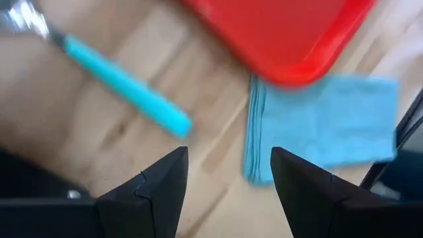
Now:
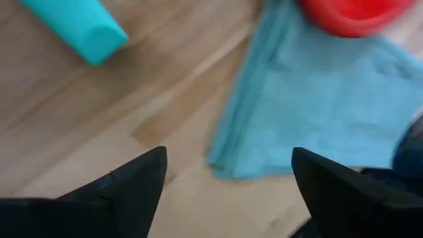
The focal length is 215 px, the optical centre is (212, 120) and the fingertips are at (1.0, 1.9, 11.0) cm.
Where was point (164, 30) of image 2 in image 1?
[205, 112]
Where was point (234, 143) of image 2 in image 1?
[256, 162]
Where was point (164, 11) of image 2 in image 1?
[204, 104]
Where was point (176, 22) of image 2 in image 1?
[210, 106]
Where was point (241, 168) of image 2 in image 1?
[264, 177]
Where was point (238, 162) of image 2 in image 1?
[263, 173]
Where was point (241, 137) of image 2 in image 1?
[259, 157]
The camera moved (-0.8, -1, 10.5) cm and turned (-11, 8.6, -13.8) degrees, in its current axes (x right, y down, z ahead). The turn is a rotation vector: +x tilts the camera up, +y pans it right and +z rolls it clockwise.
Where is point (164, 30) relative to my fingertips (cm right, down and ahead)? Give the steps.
Same point in image 1: (205, 112)
Lens distortion: small
Corrected for the turn = (205, 112) rotated by (11, -8.6, 13.8) degrees = (179, 64)
Disparity in y = 64 − 30 = 34 px
Pixels from centre = 64 − 120 = -56 px
Depth = (focal length × move down − pixels from centre × move ahead) / disparity = (215 × (-1) − (-56) × 10.5) / 34 = (-215 − (-588)) / 34 = 373 / 34 = 11.0 cm
Right of the camera = (x − centre x) × depth / focal length = (164 − 212) × 11.0 / 215 = -2.5 cm
Down from the camera = (y − centre y) × depth / focal length = (30 − 120) × 11.0 / 215 = -4.6 cm
Offset = (right, down, depth) − fingertips = (-2.5, -4.6, 11.0) − (1.0, 1.9, 11.0) = (-3.5, -6.5, 0.0) cm
Between the fingers? no
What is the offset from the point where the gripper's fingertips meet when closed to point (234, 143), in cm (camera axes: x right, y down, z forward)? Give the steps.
Same point in image 1: (256, 162)
Lens distortion: small
Corrected for the turn = (256, 162) rotated by (11, -8.6, 13.8) degrees = (217, 125)
Disparity in y = 125 − 143 = -18 px
Pixels from centre = 125 − 120 = 5 px
Depth = (focal length × move down − pixels from centre × move ahead) / disparity = (215 × (-1) − 5 × 10.5) / (-18) = (-215 − 52.5) / (-18) = -267.5 / (-18) = 14.9 cm
Right of the camera = (x − centre x) × depth / focal length = (234 − 212) × 14.9 / 215 = 1.5 cm
Down from the camera = (y − centre y) × depth / focal length = (143 − 120) × 14.9 / 215 = 1.6 cm
Offset = (right, down, depth) − fingertips = (1.5, 1.6, 14.9) − (1.0, 1.9, 11.0) = (0.5, -0.3, 3.9) cm
Between the fingers? no
